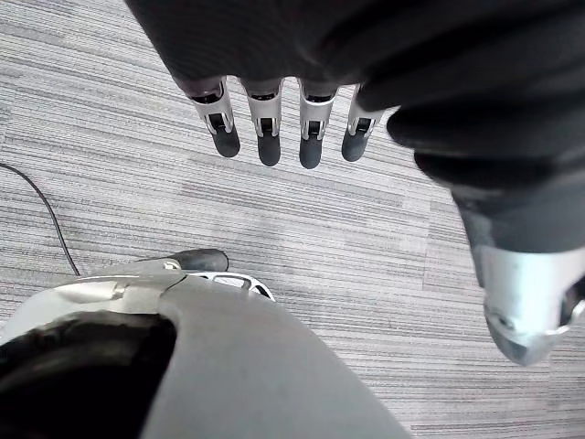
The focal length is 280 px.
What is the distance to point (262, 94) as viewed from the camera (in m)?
0.121

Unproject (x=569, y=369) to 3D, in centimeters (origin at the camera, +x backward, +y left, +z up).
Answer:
(-87.2, -84.8, -44.8)

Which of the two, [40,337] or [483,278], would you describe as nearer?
[483,278]

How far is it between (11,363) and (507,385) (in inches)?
40.91

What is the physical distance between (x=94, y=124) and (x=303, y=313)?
53.7 centimetres

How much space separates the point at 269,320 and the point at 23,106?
0.644 meters

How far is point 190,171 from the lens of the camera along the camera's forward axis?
21.34 inches

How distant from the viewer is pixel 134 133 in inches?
20.61

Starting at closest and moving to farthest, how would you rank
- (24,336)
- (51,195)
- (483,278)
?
(483,278), (24,336), (51,195)

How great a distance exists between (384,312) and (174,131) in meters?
0.593

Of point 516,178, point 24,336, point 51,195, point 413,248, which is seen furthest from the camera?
point 413,248

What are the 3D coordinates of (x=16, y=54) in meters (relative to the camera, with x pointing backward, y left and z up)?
(-0.484, 0.505, 0.307)

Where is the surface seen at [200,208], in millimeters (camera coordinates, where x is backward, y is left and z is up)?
(-544, 196, 38)

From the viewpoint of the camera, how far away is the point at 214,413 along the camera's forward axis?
87 mm

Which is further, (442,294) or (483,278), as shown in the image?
(442,294)

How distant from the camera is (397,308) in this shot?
26.03 inches

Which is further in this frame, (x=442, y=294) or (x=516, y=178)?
(x=442, y=294)

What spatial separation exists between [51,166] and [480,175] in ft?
2.136

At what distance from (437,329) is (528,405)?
1.393 ft

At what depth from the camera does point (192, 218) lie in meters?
0.540

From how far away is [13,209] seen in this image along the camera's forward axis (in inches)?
18.68

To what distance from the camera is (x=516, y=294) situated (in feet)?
0.279

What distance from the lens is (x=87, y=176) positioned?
1.654ft
